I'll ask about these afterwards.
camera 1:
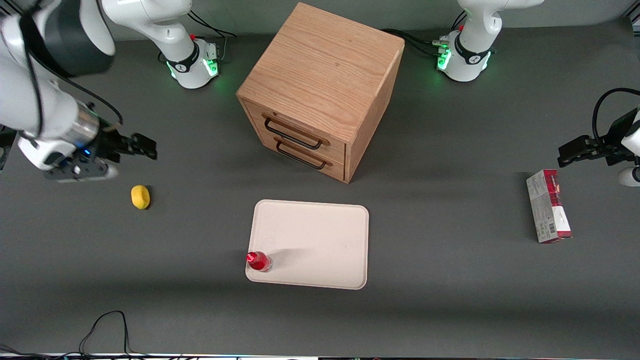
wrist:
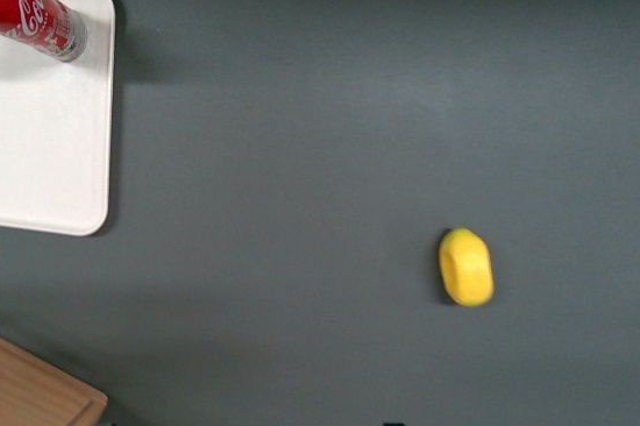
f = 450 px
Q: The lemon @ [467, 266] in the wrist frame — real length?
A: 3.3 inches
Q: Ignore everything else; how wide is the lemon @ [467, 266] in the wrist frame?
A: 2.1 inches
